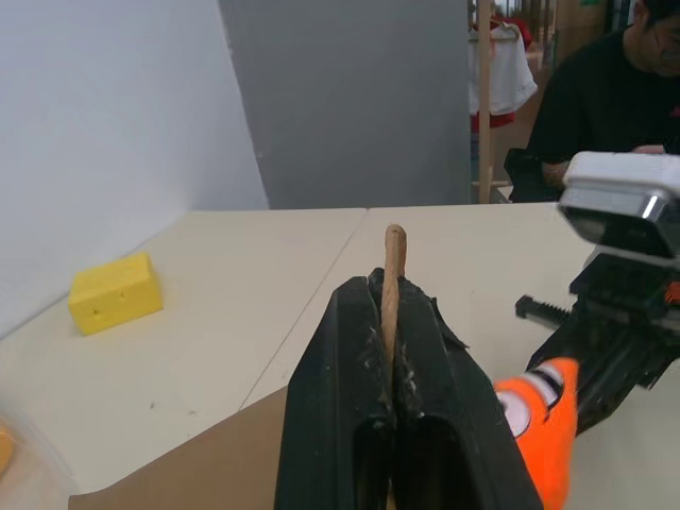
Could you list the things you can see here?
yellow block, brown stick, black gripper jaws, orange object, another robot arm, table, person, hanging clothes

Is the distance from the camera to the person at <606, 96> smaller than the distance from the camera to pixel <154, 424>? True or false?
False

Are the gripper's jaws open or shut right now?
The jaws are closed around a thin brown stick.

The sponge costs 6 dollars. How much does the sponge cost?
The sponge costs 6 dollars.

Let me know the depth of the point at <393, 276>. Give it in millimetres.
81 mm

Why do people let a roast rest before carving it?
Resting lets the juices settle back into the meat, so less runs out when it is cut.

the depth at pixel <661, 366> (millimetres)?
184 mm

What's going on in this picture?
A black gripper holds a thin brown stick above a pale table with a yellow block on it, while another robot arm and a person in a dark shirt are on the right.

